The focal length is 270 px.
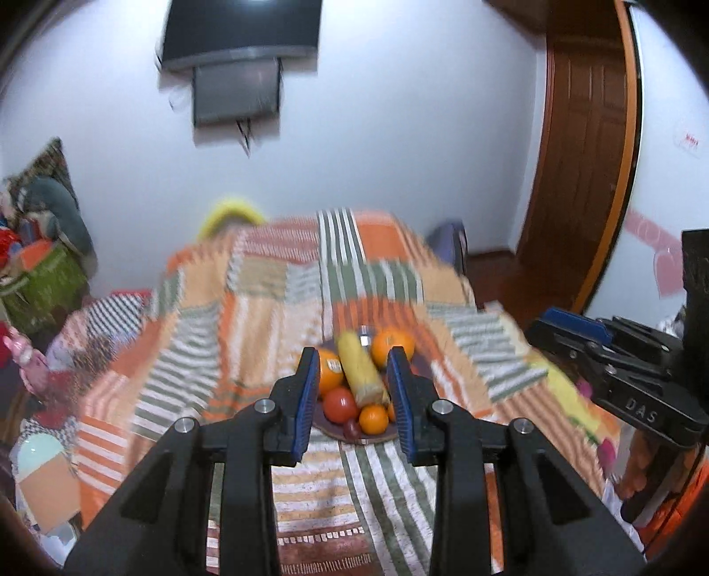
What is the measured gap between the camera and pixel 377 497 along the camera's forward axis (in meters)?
0.226

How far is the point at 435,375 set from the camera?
375mm

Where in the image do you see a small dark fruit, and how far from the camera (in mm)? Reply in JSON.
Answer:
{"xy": [352, 427], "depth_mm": 290}

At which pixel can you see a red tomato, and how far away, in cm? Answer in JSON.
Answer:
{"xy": [338, 403], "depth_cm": 30.1}

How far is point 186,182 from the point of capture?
3.436 feet

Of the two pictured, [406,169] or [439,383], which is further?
[406,169]

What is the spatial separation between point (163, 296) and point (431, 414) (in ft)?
1.969

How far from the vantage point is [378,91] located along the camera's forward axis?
44.43 inches

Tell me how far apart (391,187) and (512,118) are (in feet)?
3.719

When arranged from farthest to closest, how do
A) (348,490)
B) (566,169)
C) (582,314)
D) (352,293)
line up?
(566,169), (582,314), (352,293), (348,490)

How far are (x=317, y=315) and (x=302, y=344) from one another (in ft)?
0.241

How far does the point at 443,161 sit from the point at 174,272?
5.009ft

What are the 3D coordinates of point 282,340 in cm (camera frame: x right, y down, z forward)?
(-12.2, 9.1, 43.6)

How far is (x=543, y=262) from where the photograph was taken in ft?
5.861

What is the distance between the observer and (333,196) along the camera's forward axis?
4.511 feet

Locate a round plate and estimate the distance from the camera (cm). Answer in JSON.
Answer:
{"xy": [377, 436], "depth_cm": 29.2}

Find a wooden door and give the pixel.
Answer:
(589, 146)

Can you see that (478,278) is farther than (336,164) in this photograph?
Yes

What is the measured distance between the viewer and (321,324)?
1.544 feet

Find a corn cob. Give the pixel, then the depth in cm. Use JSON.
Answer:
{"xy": [361, 370], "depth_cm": 30.8}

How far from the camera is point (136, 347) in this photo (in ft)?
1.236

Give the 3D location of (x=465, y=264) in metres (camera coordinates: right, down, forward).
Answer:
(0.680, -0.130, 1.585)
